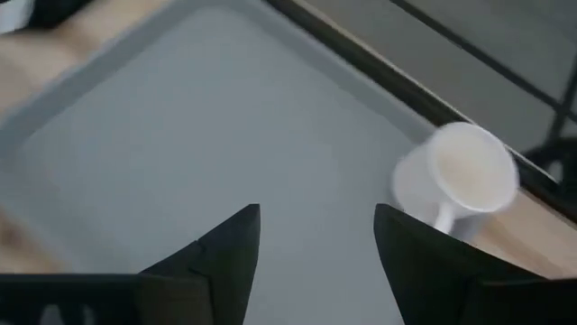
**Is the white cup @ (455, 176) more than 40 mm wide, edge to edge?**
Yep.

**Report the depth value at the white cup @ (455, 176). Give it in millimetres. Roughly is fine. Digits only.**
265

